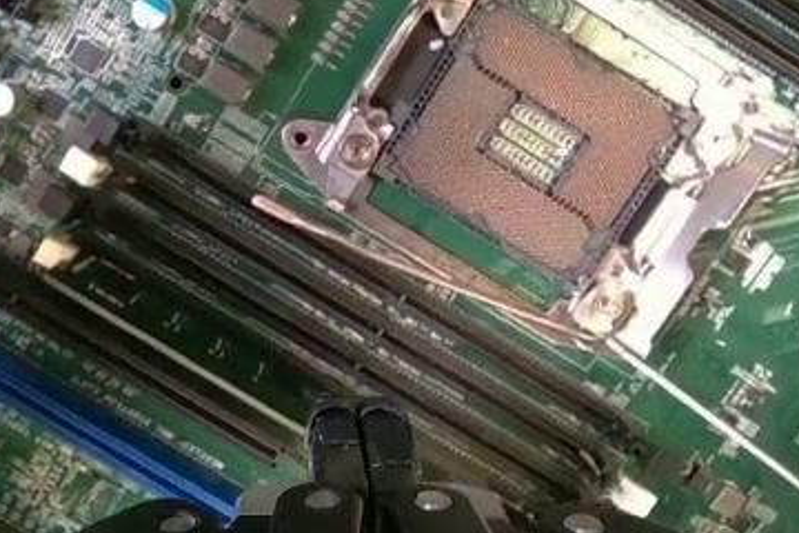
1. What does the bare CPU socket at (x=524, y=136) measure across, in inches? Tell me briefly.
The bare CPU socket at (x=524, y=136) is roughly 2.3 inches across.
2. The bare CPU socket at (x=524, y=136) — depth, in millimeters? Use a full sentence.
Seen from the camera, the bare CPU socket at (x=524, y=136) lies at a depth of 207 millimeters.
